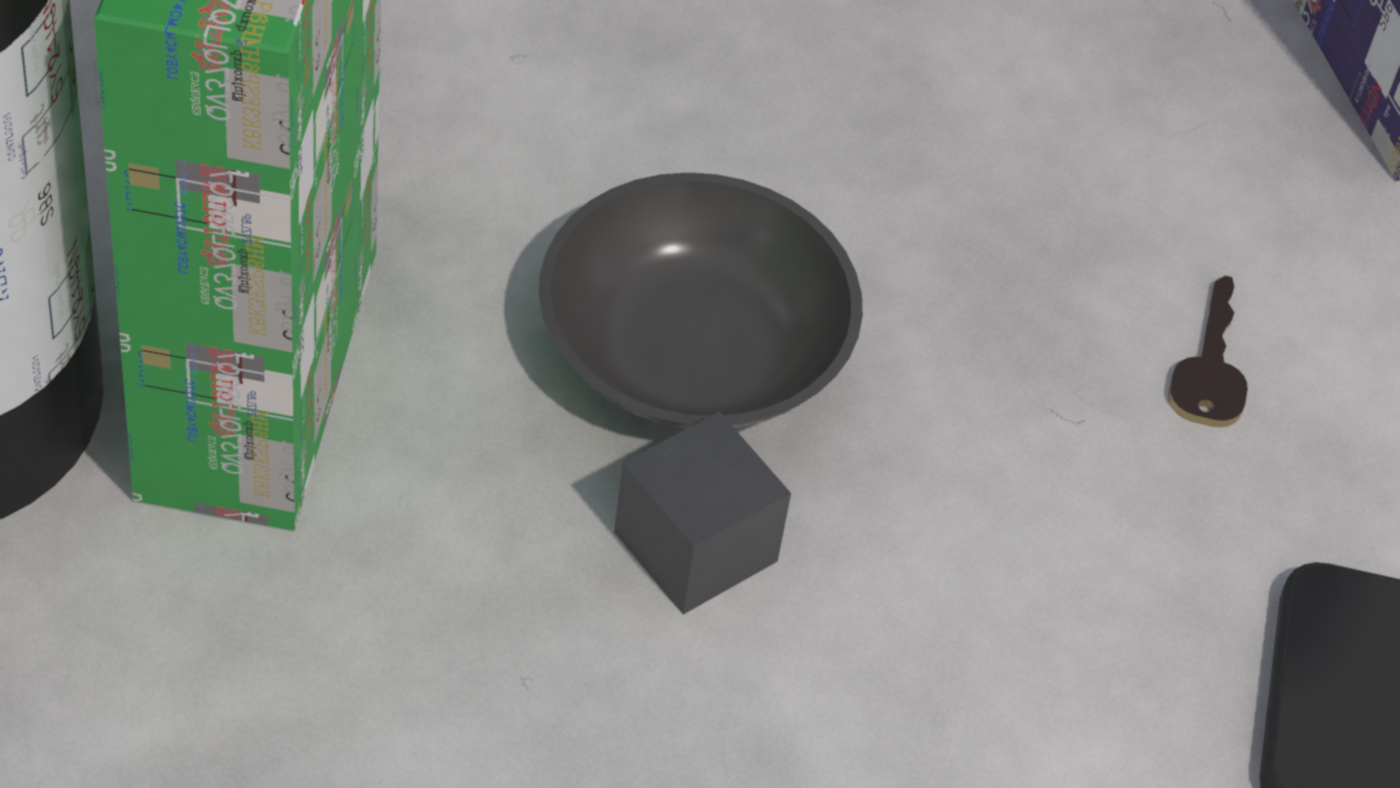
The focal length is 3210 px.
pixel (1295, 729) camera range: 76.8 cm
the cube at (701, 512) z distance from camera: 76.5 cm
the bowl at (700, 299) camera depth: 83.7 cm
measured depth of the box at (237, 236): 70.0 cm
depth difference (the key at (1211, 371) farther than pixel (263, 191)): 15.3 cm
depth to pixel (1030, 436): 82.5 cm
